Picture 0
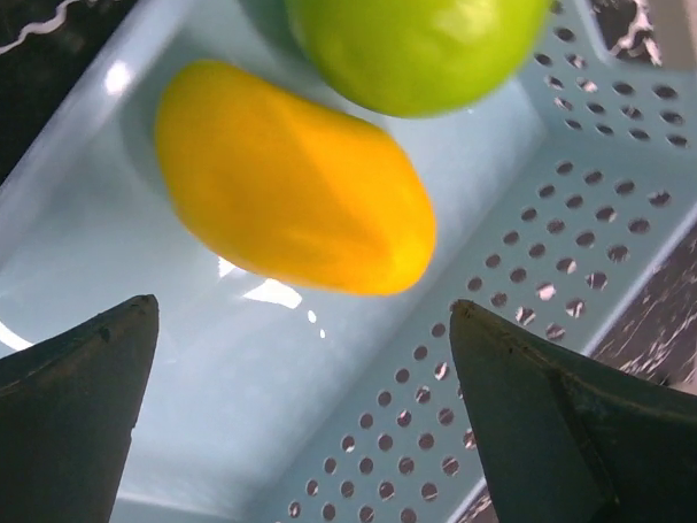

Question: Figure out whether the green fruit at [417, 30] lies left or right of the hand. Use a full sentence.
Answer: Compared with the jaws, the green fruit at [417, 30] is off to the right.

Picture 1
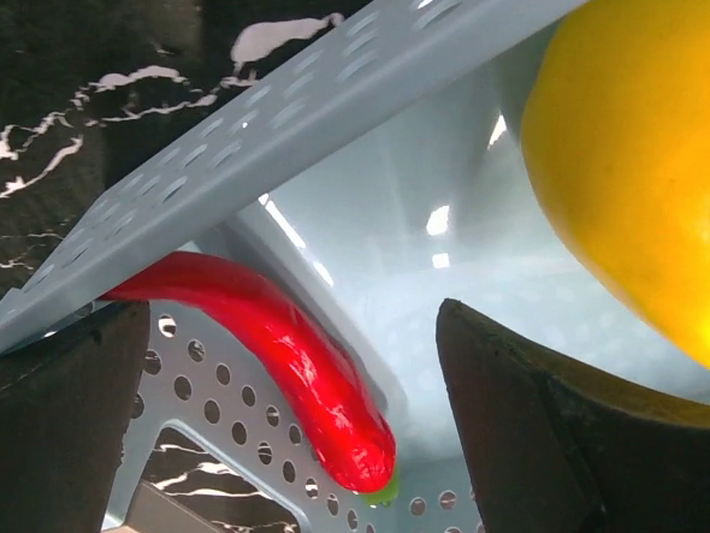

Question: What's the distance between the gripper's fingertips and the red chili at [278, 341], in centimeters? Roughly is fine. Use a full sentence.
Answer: Distance from the claw tips to the red chili at [278, 341] is estimated at 2 cm.

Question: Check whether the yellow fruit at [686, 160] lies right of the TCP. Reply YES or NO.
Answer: YES

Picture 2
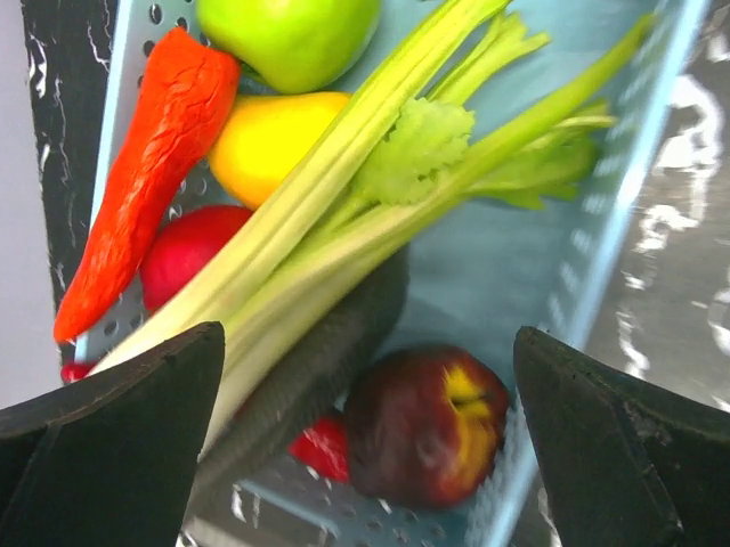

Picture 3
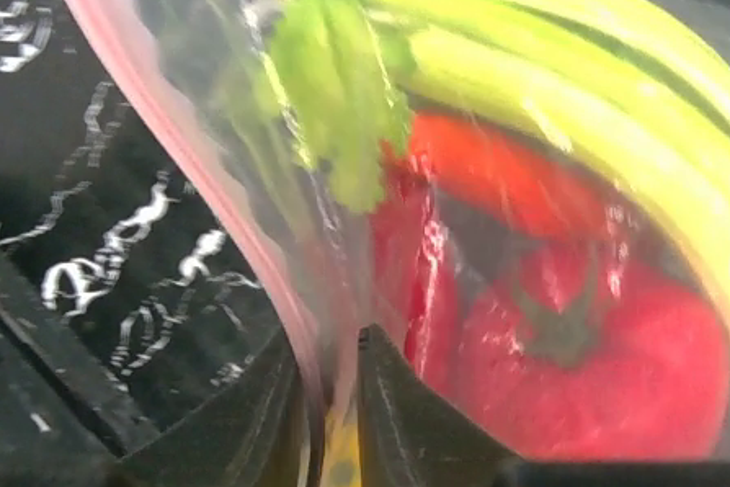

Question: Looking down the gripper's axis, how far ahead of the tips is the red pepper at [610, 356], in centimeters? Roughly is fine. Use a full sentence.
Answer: Along where the gripper points, the separation between its tips and the red pepper at [610, 356] is 5 cm.

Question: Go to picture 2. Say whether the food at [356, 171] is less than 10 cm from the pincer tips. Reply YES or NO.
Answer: YES

